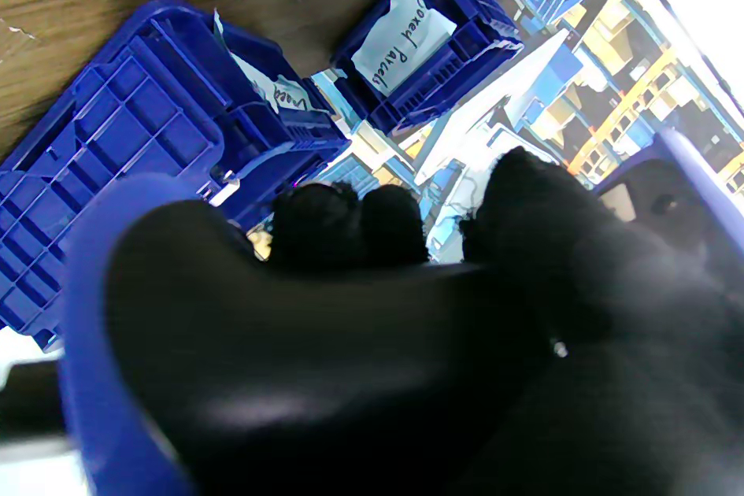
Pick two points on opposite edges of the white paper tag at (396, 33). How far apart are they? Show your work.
Real size ≈ 12.3 cm
Edges: (359, 71), (425, 4)
Size in the image = √((425 - 359)² + (71 - 4)²) = 94 px
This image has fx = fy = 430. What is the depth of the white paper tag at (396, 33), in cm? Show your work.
Depth = focal length × real size / size in the image = 430 × 12.3 / 94 = 56.3 cm
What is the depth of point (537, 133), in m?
0.945
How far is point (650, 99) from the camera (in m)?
1.066
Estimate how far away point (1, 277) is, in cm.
32.7
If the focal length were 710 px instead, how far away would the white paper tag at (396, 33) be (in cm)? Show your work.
Depth = focal length × real size / size in the image = 710 × 12.3 / 94 = 92.9 cm
